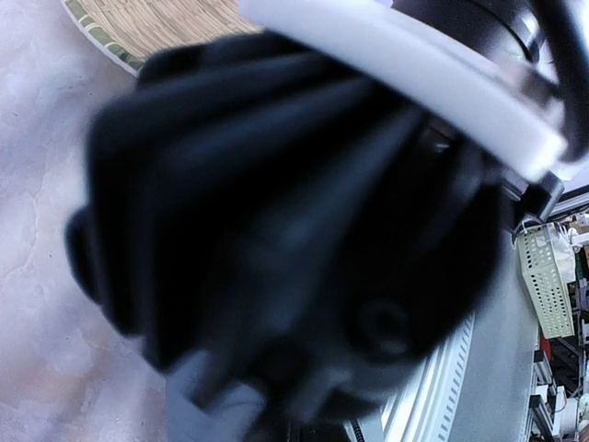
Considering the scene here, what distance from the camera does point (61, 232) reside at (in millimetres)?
127

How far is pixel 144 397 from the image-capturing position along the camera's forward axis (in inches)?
5.12

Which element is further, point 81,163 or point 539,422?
point 539,422

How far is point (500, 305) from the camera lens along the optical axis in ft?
1.471

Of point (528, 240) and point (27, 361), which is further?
point (528, 240)

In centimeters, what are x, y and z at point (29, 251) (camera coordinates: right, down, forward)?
(-12.2, 1.4, 11.5)

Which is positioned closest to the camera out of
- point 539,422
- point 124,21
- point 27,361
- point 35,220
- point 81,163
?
point 27,361

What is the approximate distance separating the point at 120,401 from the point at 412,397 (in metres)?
0.240

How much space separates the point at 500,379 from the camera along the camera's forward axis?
0.391m

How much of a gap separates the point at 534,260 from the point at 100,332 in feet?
2.435

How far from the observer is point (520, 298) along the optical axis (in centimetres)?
54.8

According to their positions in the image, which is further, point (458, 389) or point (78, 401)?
point (458, 389)

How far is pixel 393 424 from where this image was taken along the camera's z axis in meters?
0.228

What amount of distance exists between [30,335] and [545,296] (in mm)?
829

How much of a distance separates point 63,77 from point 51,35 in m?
0.038

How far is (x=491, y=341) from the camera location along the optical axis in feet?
1.296

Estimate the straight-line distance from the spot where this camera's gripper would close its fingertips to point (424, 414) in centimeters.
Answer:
24.1

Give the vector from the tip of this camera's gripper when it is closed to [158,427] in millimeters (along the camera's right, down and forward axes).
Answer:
(-69, 51, 34)

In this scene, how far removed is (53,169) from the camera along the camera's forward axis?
0.430 ft

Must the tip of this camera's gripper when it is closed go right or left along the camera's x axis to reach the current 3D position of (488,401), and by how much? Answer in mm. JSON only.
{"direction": "right", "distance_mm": 267}

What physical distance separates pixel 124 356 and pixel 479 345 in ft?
1.350

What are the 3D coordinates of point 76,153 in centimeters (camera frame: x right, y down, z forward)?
(-11.4, -3.6, 14.1)

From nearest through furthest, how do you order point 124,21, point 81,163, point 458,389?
point 81,163, point 124,21, point 458,389

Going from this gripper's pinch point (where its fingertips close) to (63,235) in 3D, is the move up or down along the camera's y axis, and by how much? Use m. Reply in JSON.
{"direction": "up", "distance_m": 0.044}

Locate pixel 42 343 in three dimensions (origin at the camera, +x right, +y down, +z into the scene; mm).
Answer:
(-113, 54, 108)

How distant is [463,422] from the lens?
0.295m

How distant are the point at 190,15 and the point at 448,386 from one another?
0.422 metres
